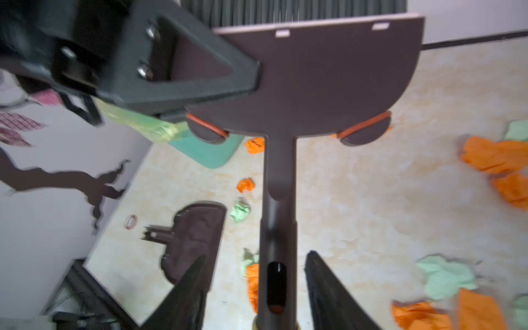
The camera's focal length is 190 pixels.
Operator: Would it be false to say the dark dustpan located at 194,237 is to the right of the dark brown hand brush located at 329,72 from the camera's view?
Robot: Yes
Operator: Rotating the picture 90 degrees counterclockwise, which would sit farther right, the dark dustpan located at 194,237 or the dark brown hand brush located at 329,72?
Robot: The dark dustpan
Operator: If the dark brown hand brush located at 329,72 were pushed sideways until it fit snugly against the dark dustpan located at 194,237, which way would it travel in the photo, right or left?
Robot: Left
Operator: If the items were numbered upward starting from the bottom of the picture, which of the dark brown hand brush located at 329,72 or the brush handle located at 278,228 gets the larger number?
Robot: The dark brown hand brush
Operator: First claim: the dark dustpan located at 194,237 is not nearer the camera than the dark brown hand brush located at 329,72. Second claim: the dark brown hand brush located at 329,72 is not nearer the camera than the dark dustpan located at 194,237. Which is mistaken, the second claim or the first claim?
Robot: The second claim
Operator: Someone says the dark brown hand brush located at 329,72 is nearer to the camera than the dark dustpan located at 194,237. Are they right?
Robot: Yes
